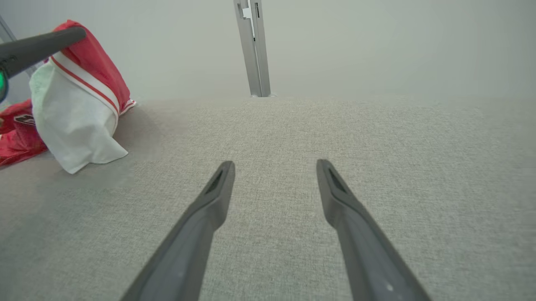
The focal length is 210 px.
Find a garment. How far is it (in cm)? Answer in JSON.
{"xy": [81, 93], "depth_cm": 22.8}
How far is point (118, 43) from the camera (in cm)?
70.9
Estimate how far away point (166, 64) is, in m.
0.718
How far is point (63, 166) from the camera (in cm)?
24.5
